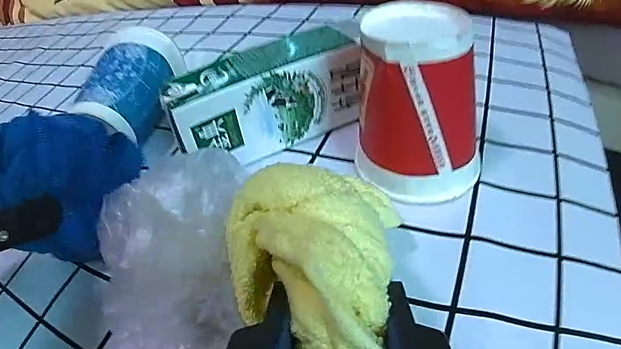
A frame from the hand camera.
If the camera pans right, will the red cup drift toward the middle of the frame?

yes

Which side of the frame, right or left, is free of the red cup?

left

